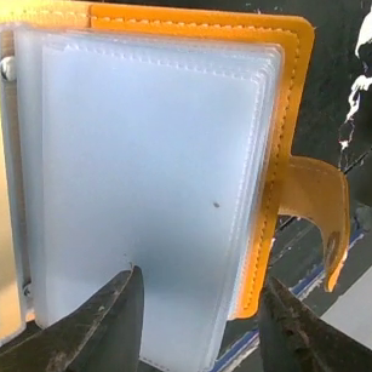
Query: How far does the card holder at (17, 159) lie from the point of view of this shot? No need to be exact.
Result: Around 0.14 metres
Query: Depth to the spot at pixel (279, 130), please. No need to be exact.
Result: Around 0.14 metres
Query: Which one's further back, the spot at pixel (301, 12) or the spot at pixel (177, 291)?
Result: The spot at pixel (301, 12)
Query: Checking: how far is the empty sleeves at (149, 172) from my camera right now? No need to be exact.
Result: Around 0.13 metres
Query: i need the depth for the spot at pixel (154, 254)
No need to be exact.
Result: Around 0.14 metres
Query: Depth estimate for the spot at pixel (260, 256), please. No need to be exact.
Result: Around 0.15 metres
Query: The spot at pixel (370, 193) vs the spot at pixel (4, 303), which is nearer the lens?
Result: The spot at pixel (370, 193)
Query: Calculate the distance from the card holder at (17, 159) to the empty sleeves at (149, 172). No need to be exact.
Result: Around 0.04 metres
